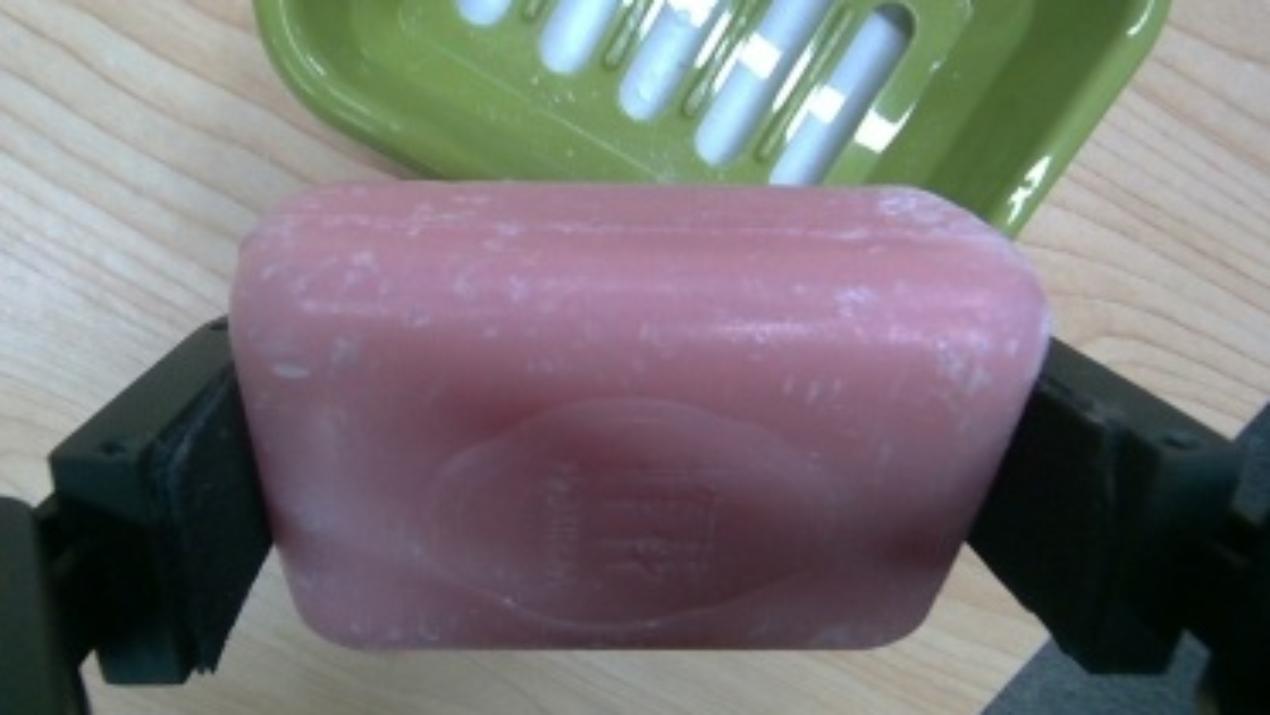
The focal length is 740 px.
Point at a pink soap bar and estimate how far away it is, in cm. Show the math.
Location: (631, 406)
Edges: (250, 413), (1019, 413)
Size in pixels = 1019 − 250 = 769 px
Physical size ≈ 6.9 cm
Distance = focal length × physical size / size in pixels = 740 × 6.9 / 769 = 6.6 cm
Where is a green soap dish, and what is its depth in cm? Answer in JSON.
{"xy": [716, 45], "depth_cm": 14.0}
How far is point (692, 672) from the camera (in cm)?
19.2
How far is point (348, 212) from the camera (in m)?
0.064
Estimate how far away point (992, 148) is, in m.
0.131
